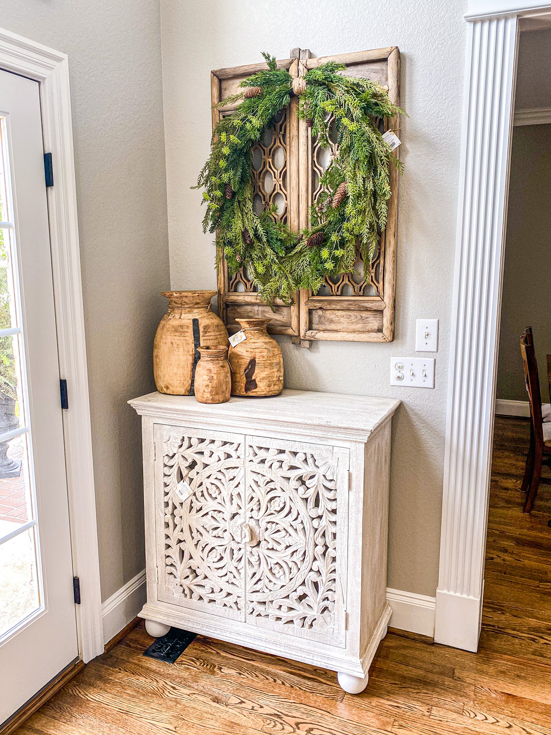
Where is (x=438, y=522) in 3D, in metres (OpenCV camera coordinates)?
(0.63, 0.60, 2.21)

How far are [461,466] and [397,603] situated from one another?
640 mm

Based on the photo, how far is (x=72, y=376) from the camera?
1.97 m

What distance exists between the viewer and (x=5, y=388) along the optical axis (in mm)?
1728

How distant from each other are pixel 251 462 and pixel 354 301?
0.73m

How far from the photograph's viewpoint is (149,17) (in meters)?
2.28

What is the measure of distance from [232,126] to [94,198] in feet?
1.97

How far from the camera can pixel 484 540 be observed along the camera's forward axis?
213 centimetres

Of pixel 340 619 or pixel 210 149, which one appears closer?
pixel 340 619

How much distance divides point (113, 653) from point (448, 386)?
1625 millimetres

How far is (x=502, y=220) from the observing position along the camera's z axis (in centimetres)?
196

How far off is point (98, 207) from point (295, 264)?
76 centimetres

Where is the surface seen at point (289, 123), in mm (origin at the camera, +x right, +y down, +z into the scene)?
(54, -934, 2183)

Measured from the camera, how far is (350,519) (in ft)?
6.16

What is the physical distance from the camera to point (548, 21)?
6.19 feet

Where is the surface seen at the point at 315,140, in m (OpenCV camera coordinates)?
(0.15, -0.86, 2.16)

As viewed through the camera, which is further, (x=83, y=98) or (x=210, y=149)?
(x=210, y=149)

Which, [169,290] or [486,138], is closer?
[486,138]

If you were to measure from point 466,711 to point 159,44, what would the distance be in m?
2.75

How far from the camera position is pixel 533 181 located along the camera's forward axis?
5090mm

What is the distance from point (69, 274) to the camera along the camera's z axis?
1.92 m
